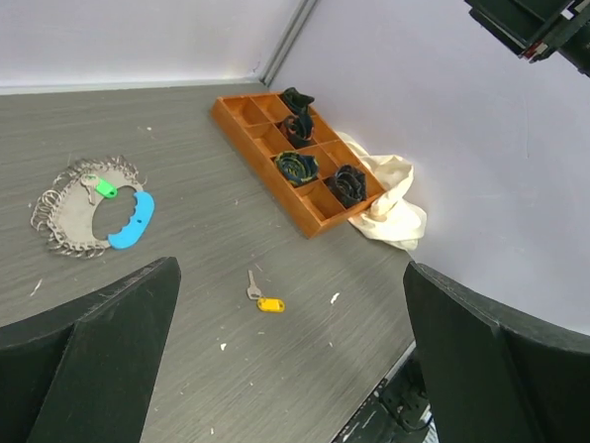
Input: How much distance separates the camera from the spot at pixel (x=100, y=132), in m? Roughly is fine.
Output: 0.65 m
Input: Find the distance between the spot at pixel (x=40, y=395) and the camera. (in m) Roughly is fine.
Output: 0.07 m
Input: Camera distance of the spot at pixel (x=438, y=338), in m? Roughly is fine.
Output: 0.11 m
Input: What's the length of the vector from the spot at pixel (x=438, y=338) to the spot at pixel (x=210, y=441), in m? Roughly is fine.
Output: 0.43 m
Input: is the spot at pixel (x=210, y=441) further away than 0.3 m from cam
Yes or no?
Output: yes
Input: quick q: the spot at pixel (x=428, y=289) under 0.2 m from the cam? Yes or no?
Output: yes
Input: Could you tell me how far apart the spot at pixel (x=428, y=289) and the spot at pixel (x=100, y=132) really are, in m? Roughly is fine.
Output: 0.67 m
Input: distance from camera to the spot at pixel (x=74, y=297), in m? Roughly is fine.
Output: 0.47 m
